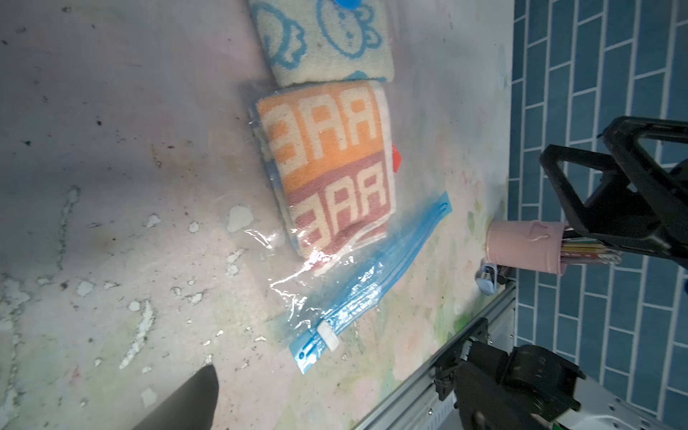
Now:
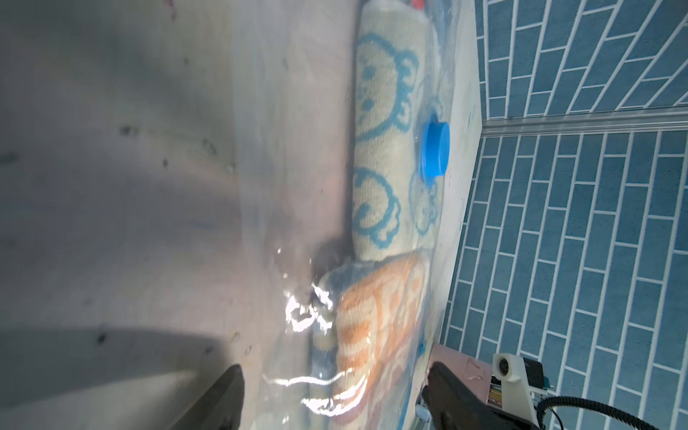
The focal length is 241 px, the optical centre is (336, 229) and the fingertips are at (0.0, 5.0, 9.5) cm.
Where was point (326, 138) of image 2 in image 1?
out of view
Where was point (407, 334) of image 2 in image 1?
[368, 156]
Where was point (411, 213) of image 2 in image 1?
[327, 36]
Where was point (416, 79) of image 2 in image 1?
out of view
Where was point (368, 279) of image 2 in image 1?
[284, 95]
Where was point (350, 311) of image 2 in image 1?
[266, 115]
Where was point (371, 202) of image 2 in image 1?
[268, 32]
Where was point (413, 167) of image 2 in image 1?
out of view
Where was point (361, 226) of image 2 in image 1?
[270, 57]
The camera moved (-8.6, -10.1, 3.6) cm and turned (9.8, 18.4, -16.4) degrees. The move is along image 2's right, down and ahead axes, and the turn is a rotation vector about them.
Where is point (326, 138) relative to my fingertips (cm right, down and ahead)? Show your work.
Match in image 1: out of view, so can't triangulate
Estimated depth: about 12.2 cm
Right of the camera: about -0.5 cm
Down from the camera: about -4.3 cm
Offset = (right, down, depth) - fingertips = (-0.5, -4.3, 12.2) - (0.0, 5.0, 9.5) = (-0.5, -9.3, 2.7) cm
Between the fingers? no
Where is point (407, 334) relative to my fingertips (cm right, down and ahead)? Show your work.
Match in image 1: (368, 156)
Lens distortion: small, but non-square pixels can throw off triangulation
Estimated depth: about 19.6 cm
Right of the camera: about 5.8 cm
Down from the camera: about 8.0 cm
Offset = (right, down, depth) - fingertips = (5.8, 8.0, 19.6) - (0.0, 5.0, 9.5) = (5.8, 3.0, 10.1) cm
Between the fingers? no
